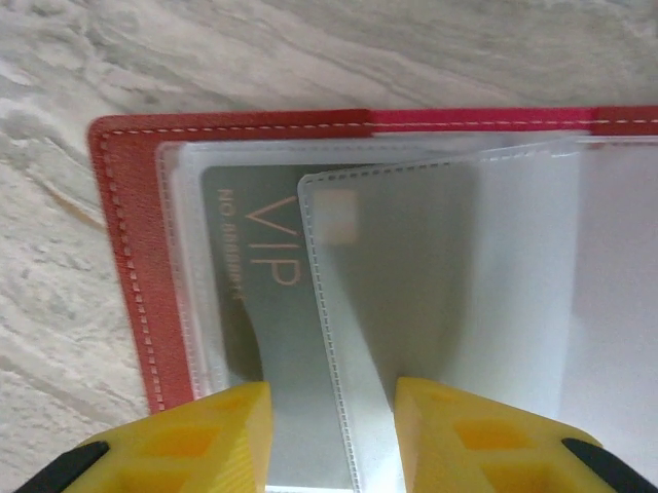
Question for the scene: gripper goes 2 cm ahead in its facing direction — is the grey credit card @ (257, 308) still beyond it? no
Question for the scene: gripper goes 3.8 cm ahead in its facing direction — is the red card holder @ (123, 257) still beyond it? no
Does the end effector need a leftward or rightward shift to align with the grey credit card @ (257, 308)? left
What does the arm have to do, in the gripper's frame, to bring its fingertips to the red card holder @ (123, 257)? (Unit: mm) left by 52, up by 27, forward by 19
